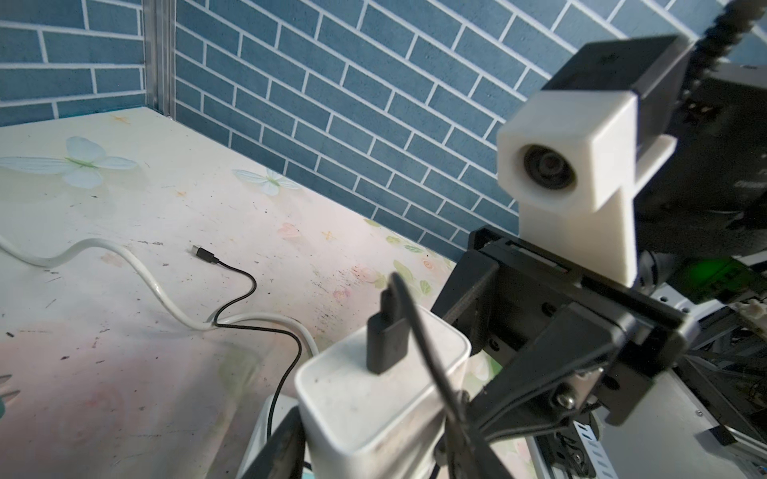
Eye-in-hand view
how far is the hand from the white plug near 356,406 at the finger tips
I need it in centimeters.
Around 2.5 cm.
